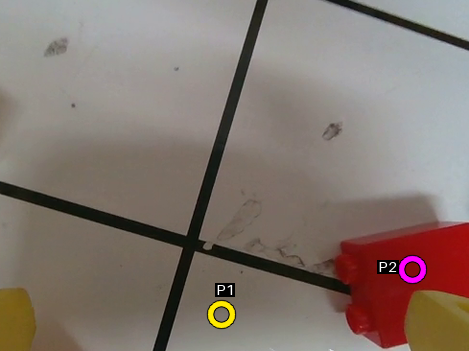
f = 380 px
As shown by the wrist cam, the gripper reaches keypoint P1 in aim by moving down.
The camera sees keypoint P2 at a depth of 12 cm.
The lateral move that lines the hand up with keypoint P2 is 6 cm to the right.
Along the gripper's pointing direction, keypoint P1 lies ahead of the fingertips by 2 cm.
